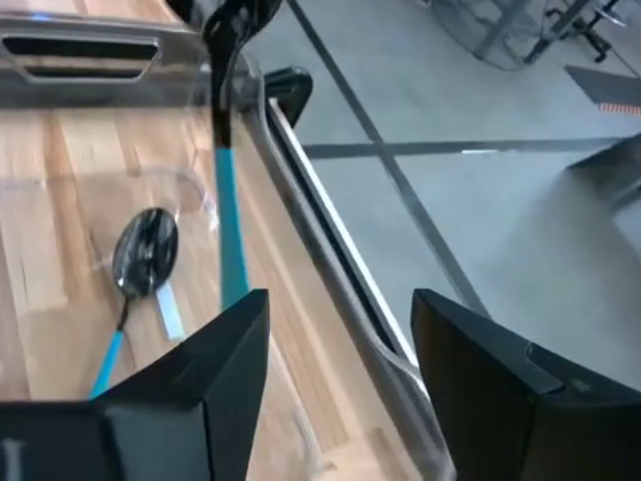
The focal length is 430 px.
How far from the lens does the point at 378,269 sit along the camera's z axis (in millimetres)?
1486

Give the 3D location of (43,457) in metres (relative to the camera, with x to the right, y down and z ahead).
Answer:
(-0.023, 0.018, 0.035)

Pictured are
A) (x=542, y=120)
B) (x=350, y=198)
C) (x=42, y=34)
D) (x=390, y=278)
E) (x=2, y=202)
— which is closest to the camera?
(x=42, y=34)

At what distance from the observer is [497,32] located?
2.763 m

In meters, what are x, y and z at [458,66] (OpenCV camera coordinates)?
(0.835, -1.056, 2.627)

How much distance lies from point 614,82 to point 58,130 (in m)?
4.373

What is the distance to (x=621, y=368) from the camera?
5.639ft

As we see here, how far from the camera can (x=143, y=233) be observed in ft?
0.816

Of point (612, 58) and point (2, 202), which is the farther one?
point (612, 58)

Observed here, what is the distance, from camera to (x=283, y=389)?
0.260 m

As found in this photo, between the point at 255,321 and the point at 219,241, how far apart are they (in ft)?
0.715

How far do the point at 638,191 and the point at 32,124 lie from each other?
320.4cm

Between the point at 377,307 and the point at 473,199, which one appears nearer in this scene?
the point at 377,307

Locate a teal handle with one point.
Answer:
(230, 229)

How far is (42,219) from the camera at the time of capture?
0.254 metres

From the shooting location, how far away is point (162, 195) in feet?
0.975

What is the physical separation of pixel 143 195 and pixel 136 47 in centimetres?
9.3

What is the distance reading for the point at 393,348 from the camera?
0.292 m
